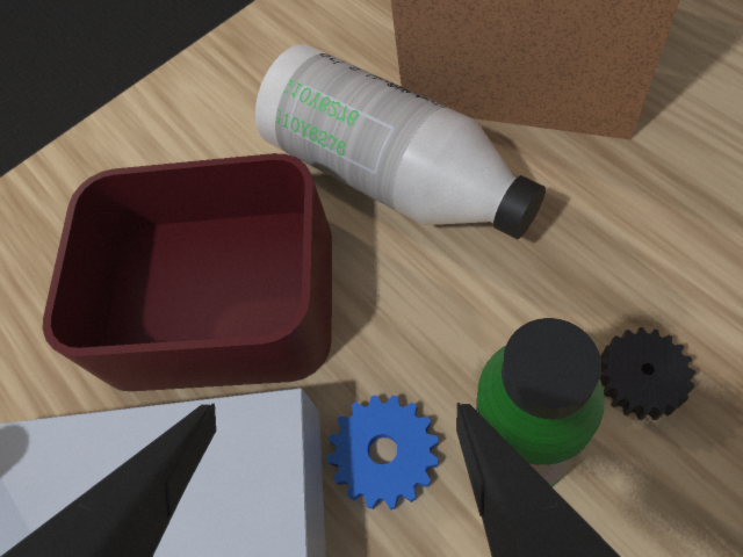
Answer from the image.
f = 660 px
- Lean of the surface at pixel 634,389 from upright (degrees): 90 degrees
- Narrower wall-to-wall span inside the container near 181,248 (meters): 0.097 m
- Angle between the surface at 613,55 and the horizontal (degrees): 90 degrees
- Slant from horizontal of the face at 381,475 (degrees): 0 degrees
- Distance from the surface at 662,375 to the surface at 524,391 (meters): 0.135 m
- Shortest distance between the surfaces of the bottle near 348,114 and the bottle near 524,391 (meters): 0.075 m
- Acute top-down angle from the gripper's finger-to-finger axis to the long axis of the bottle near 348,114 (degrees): 35 degrees
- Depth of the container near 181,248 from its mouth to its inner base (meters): 0.051 m
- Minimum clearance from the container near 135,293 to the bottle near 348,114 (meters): 0.015 m
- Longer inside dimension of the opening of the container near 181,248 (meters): 0.121 m
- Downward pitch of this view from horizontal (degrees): 62 degrees
